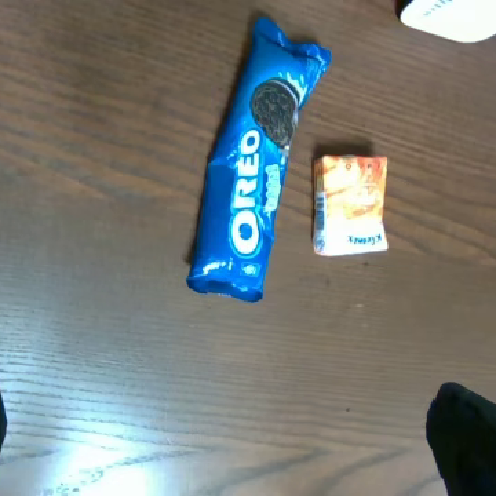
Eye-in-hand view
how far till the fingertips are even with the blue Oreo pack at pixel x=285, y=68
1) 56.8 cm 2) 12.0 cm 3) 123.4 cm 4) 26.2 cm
4
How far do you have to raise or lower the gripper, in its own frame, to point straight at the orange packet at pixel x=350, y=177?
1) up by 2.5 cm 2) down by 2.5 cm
2
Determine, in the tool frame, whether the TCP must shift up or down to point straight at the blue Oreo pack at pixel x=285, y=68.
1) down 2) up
2
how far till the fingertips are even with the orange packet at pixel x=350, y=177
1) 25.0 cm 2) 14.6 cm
1
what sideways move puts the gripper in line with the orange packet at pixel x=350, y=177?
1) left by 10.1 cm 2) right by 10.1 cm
2
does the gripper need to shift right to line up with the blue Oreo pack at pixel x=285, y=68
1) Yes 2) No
1
